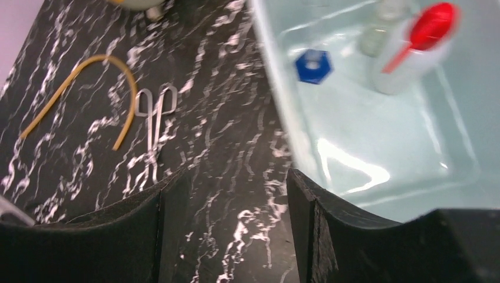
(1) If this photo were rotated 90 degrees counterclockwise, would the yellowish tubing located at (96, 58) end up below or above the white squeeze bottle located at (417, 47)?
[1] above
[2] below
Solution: [2]
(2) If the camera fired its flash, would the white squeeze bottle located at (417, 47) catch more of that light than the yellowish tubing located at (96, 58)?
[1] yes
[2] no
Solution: [1]
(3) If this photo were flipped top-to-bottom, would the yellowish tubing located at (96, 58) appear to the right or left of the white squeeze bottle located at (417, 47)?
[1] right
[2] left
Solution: [2]
